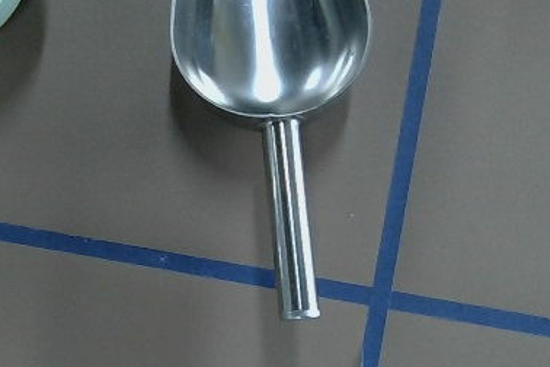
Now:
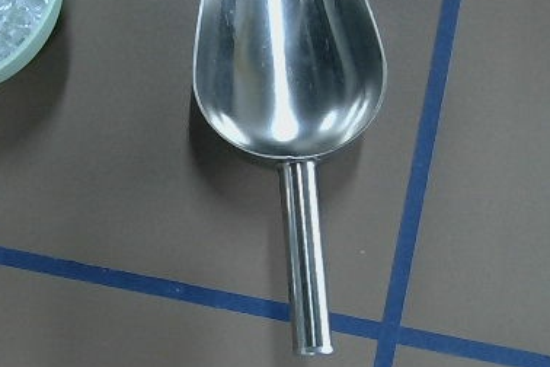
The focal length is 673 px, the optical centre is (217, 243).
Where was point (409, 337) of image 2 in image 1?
[401, 301]
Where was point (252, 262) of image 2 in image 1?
[238, 229]
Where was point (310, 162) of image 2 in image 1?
[293, 120]
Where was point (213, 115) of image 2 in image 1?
[192, 75]
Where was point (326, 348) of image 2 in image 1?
[313, 312]
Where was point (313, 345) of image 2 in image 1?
[299, 309]
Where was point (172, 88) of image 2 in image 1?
[152, 50]
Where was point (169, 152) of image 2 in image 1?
[150, 117]
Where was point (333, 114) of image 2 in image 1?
[318, 72]
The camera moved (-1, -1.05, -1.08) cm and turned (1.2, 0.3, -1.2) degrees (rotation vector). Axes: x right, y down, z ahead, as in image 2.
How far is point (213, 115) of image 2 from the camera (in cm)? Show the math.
In image 1: (192, 75)
Lens distortion: small
With the camera's turn undone = (192, 75) rotated by (-1.2, -0.3, 1.2) degrees = (192, 89)
Disparity in y = 89 - 115 = -26 px
Pixels from centre = 89 - 243 = -154 px
Depth = (focal length * move down - pixels from centre * move ahead) / disparity = (673 * (-1.05) - (-154) * (-1.08)) / (-26) = (-706.65 - 166.32) / (-26) = -872.97 / (-26) = 33.6 cm
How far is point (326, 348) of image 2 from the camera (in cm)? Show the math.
In image 1: (313, 312)
Lens distortion: small
With the camera's turn undone = (313, 312) rotated by (-1.2, -0.3, 1.2) degrees = (308, 328)
Disparity in y = 328 - 348 = -20 px
Pixels from centre = 328 - 243 = 85 px
Depth = (focal length * move down - pixels from centre * move ahead) / disparity = (673 * (-1.05) - 85 * (-1.08)) / (-20) = (-706.65 - (-91.8)) / (-20) = -614.85 / (-20) = 30.7 cm
